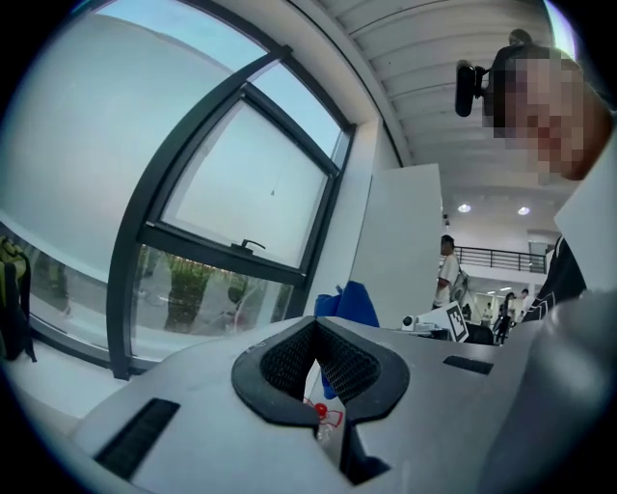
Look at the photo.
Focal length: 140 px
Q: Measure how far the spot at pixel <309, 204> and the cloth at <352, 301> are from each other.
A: 0.913 m
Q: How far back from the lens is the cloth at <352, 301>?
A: 0.172 m
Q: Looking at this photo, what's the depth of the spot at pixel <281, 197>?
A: 0.849 m
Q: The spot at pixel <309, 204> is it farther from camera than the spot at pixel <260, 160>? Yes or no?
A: Yes
